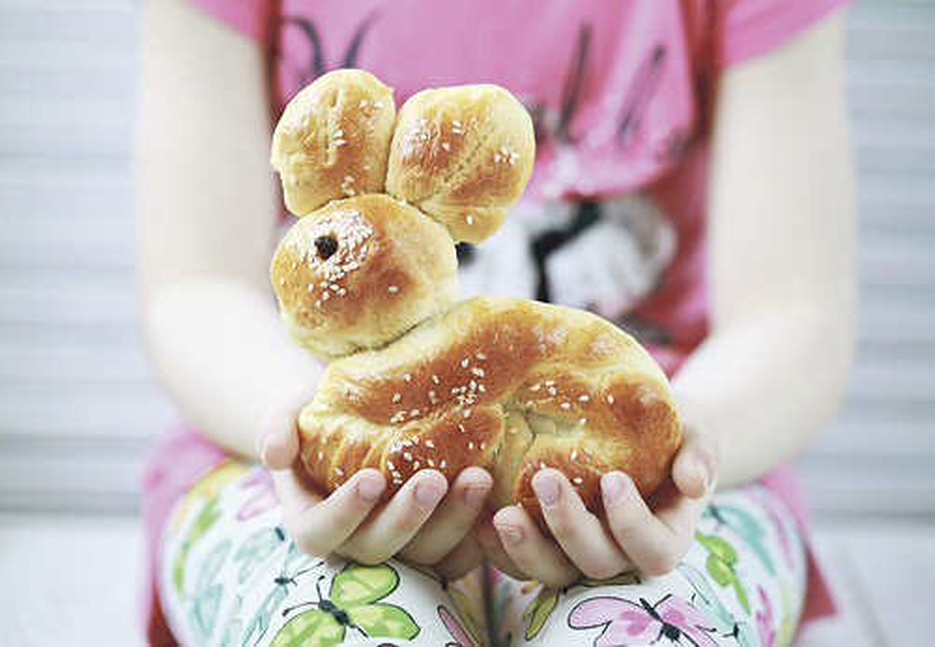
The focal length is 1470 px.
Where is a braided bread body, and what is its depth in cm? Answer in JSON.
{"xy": [498, 402], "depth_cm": 53.9}
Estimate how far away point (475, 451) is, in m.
0.538
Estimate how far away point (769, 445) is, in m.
0.729
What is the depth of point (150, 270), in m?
0.787
